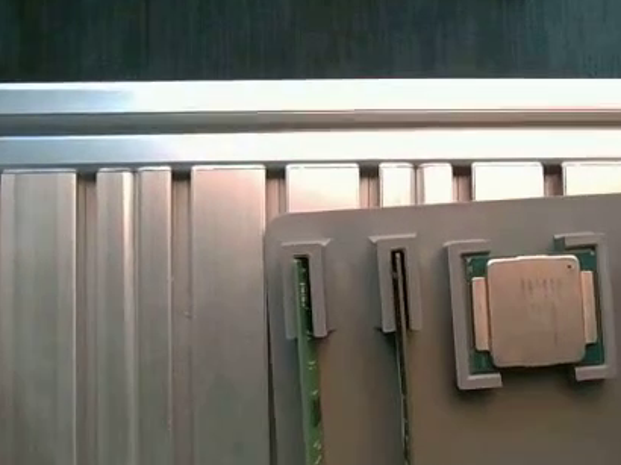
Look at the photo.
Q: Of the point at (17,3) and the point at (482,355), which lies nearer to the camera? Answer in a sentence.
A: Looking at the point at (17,3) and the point at (482,355), what sits nearer the lens is the point at (482,355).
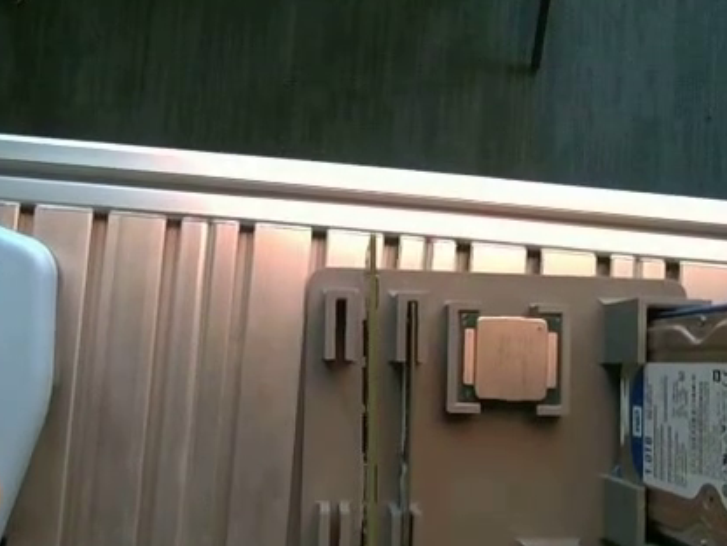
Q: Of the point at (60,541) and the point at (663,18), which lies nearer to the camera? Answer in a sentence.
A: Looking at the point at (60,541) and the point at (663,18), what sits nearer the lens is the point at (60,541).
